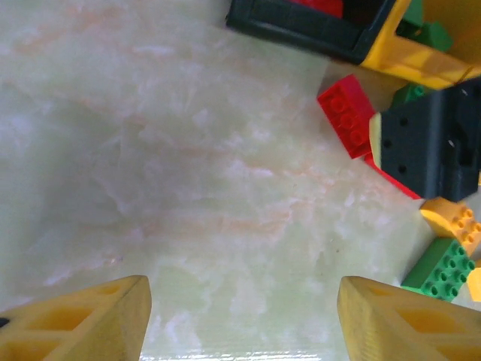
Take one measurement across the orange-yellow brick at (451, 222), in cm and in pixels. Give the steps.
Actual size ≈ 3.6 cm
Endpoints: (442, 236), (464, 204)
Apparent size = √((464 − 442)² + (236 − 204)²) = 39 px
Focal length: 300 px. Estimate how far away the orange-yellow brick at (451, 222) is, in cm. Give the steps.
Depth = focal length × actual size ÷ apparent size = 300 × 3.6 ÷ 39 = 27.7 cm
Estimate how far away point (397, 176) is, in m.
0.177
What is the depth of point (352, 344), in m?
0.083
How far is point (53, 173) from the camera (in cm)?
18.5
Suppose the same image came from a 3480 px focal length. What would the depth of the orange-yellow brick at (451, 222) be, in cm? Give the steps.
Depth = focal length × actual size ÷ apparent size = 3480 × 3.6 ÷ 39 = 321.2 cm
